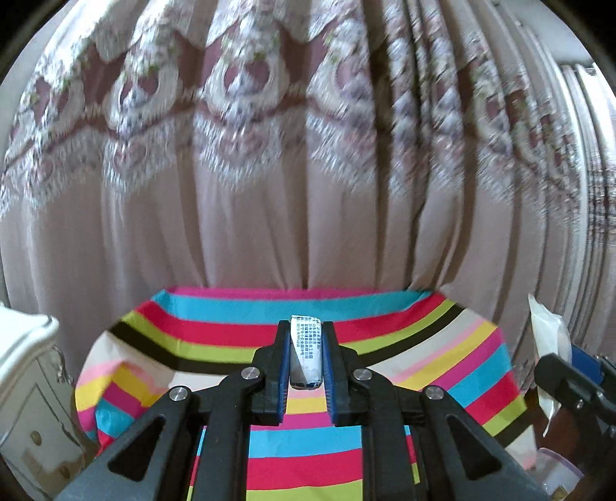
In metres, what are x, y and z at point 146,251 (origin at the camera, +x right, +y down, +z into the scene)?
(-0.403, -0.035, 0.513)

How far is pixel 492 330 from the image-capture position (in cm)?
41.6

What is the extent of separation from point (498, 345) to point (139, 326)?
2.654 ft

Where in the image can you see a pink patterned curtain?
(293,174)

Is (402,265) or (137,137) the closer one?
(137,137)

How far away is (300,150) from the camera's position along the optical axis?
1.743 feet

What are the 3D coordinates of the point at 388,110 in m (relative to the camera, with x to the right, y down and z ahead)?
(0.215, -0.394, 0.486)

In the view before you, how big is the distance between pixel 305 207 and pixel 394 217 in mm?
226

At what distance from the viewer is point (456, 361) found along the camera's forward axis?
1.451 ft

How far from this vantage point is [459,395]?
38.8 cm

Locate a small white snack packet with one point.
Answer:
(305, 353)

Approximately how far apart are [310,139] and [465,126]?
476mm

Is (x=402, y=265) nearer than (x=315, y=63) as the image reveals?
No

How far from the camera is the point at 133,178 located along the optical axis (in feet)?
1.401

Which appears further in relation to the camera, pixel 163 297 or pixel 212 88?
pixel 163 297

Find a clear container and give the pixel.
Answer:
(554,474)

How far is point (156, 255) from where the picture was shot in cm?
53.3

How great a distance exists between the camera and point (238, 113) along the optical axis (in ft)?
1.425

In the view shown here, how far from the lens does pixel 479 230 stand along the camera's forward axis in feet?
1.740

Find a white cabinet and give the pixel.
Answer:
(23, 370)

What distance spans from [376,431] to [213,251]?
0.594m

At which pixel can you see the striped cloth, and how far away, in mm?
[246, 335], 593 mm
